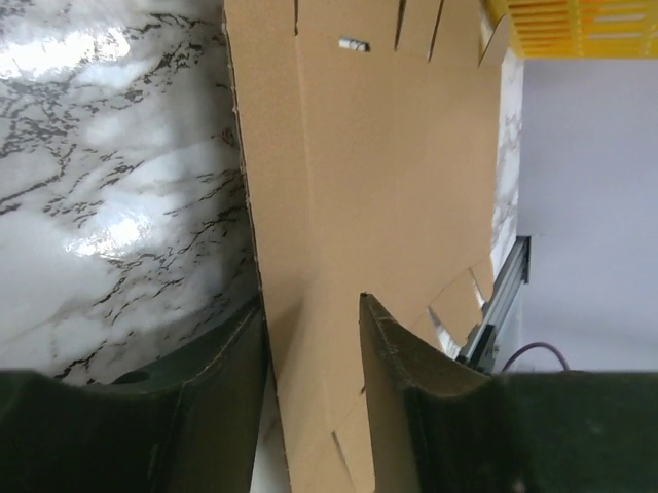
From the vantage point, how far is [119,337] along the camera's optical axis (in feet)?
0.358

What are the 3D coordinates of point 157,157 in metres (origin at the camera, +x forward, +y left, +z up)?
(0.111, 0.048, 0.026)

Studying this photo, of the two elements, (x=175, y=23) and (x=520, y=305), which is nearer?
(x=175, y=23)

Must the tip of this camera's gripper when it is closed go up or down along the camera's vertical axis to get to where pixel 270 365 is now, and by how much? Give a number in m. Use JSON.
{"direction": "down", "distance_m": 0.023}

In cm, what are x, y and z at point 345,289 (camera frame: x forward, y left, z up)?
(19.4, -0.7, -1.8)

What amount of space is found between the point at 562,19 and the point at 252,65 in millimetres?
314

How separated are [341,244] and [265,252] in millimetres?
54

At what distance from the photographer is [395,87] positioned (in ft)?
0.701

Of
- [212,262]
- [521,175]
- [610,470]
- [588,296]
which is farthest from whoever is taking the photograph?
[588,296]

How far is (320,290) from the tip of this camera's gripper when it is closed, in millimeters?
25

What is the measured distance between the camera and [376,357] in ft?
0.311

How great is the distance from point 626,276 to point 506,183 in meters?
0.282

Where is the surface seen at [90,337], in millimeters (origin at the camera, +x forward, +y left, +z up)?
(103, 62, -22)

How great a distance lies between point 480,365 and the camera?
1.542 ft

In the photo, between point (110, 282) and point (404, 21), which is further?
point (404, 21)

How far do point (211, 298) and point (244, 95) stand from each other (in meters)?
0.066

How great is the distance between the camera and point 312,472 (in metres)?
0.181

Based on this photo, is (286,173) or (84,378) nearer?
(84,378)

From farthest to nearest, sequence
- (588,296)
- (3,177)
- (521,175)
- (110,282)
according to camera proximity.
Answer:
(588,296)
(521,175)
(110,282)
(3,177)

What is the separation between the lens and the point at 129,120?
4.07 inches

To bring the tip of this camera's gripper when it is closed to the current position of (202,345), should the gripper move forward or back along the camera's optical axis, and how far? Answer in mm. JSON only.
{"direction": "back", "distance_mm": 55}

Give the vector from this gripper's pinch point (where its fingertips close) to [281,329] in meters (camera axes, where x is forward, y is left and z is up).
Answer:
(0.002, 0.013, -0.010)

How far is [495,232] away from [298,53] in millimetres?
395

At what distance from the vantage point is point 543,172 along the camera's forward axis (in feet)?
1.937

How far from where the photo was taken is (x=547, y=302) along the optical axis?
69.7cm

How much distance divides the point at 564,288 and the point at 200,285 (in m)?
0.691

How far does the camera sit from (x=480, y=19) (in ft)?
1.043
